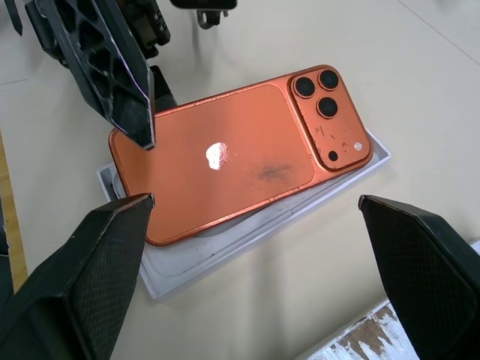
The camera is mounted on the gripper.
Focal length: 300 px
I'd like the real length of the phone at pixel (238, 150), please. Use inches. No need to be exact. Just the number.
6
